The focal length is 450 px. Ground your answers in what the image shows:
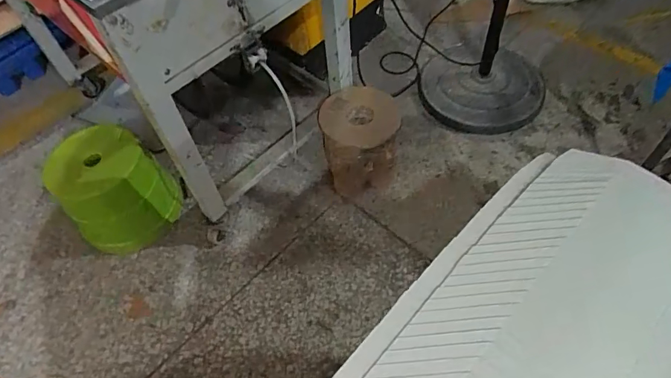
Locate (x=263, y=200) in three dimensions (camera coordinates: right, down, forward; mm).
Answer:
(-220, 36, 1366)

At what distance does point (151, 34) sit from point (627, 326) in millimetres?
845

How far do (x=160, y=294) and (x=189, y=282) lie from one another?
0.084 metres

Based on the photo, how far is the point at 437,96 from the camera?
158.4 centimetres

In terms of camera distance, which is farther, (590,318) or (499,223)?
(499,223)

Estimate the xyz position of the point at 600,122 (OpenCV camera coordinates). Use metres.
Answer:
(0.916, -0.229, 1.553)

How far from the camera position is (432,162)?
1.483 meters

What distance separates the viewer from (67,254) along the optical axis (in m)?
1.353

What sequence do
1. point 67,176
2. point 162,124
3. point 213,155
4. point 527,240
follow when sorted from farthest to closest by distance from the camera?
point 213,155 > point 67,176 > point 162,124 > point 527,240

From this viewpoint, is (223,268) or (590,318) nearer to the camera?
(590,318)

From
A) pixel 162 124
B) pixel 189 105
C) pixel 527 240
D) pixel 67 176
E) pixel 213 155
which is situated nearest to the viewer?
pixel 527 240

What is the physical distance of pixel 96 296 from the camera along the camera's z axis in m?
1.259

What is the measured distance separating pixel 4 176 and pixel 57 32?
0.542 meters

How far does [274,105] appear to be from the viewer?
1.654 meters

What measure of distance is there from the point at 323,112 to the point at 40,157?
3.509 feet

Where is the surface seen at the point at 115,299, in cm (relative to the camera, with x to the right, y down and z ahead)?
(-61.6, 30.8, 125.7)

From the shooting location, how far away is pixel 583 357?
0.352 metres

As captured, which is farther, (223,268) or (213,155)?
(213,155)

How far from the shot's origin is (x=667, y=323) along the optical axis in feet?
1.234

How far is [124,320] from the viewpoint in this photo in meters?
1.217

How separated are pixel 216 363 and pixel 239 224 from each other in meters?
0.410

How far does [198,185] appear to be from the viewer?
1.171 meters

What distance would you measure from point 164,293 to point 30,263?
456 millimetres
